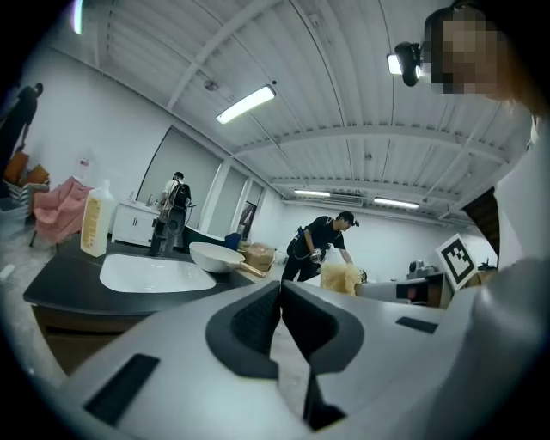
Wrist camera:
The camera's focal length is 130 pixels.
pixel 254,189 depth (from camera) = 4.47 metres
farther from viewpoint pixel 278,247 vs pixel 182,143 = pixel 278,247
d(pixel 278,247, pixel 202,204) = 3.42 metres
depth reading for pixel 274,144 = 2.32 metres
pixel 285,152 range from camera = 2.84 metres
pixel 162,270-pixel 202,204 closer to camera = pixel 162,270
